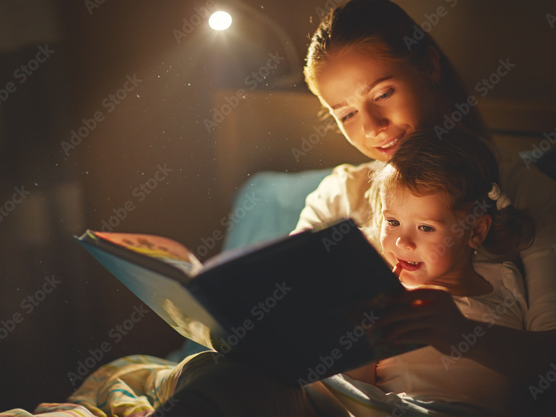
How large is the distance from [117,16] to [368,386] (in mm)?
977

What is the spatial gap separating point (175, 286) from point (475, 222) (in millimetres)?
623

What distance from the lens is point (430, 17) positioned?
1.10 m

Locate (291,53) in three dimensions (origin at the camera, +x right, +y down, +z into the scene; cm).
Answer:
(3, -35, 114)

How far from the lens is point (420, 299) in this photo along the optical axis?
0.75 m

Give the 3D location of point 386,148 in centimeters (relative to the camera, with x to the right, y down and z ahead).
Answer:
(24, -13, 109)

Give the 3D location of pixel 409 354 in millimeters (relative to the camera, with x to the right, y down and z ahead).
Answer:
(245, 271, 927)

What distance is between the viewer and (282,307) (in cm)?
66

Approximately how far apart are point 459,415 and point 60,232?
92 cm

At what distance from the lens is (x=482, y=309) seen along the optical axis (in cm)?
95

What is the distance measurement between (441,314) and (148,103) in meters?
0.80

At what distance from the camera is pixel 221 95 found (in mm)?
1164

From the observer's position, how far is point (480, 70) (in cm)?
111

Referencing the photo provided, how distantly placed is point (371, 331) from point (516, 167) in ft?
1.89

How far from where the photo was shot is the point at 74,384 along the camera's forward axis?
3.80ft

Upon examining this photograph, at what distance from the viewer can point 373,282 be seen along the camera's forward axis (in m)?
0.63

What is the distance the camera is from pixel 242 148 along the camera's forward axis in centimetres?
117

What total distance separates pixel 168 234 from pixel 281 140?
0.35 m
